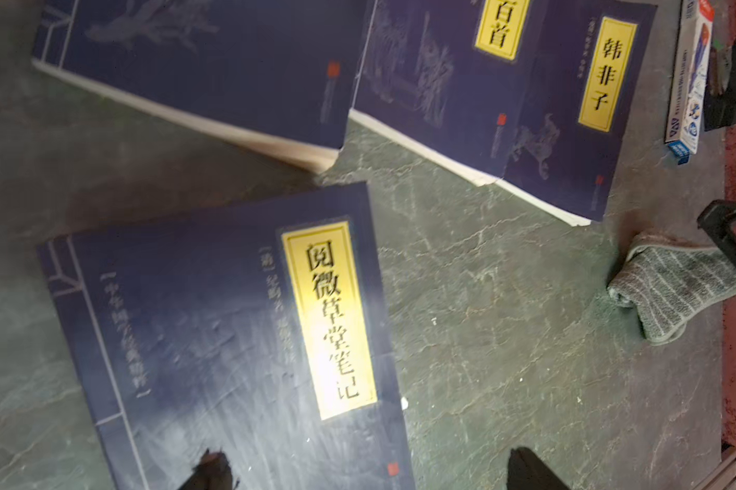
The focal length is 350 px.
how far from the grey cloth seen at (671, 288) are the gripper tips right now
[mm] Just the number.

408

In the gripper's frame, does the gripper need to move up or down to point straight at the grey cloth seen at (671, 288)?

down

